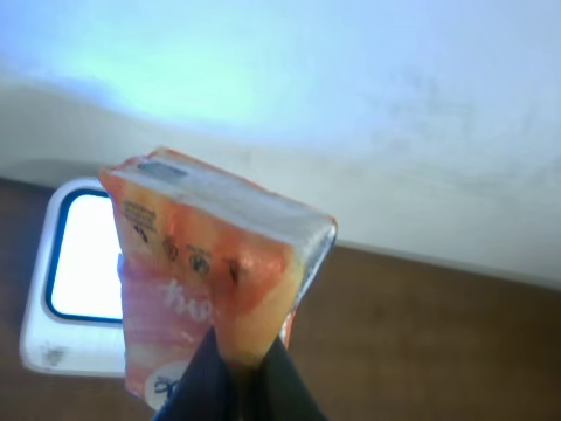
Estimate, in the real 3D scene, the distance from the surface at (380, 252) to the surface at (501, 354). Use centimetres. It's about 17 centimetres.
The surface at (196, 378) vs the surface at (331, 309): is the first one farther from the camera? nope
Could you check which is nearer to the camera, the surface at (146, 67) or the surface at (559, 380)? The surface at (146, 67) is closer.
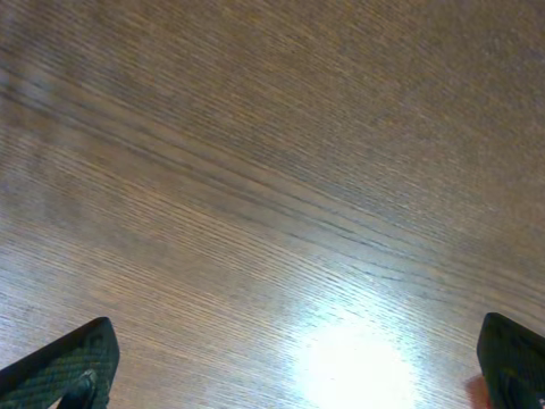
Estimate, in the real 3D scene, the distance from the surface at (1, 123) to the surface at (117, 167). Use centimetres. It's about 5 centimetres.
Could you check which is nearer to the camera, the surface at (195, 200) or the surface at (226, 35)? The surface at (226, 35) is closer.
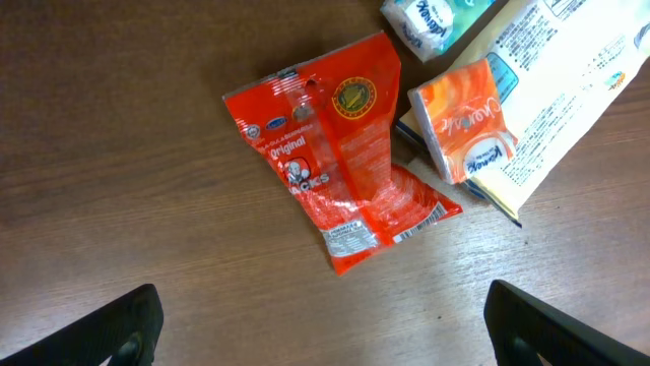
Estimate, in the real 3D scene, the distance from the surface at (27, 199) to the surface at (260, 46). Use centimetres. It's about 19 centimetres.
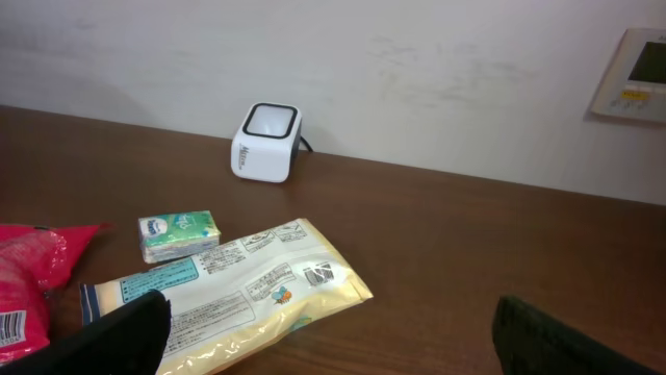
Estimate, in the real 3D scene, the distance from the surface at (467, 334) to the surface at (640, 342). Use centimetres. It's about 17 centimetres.
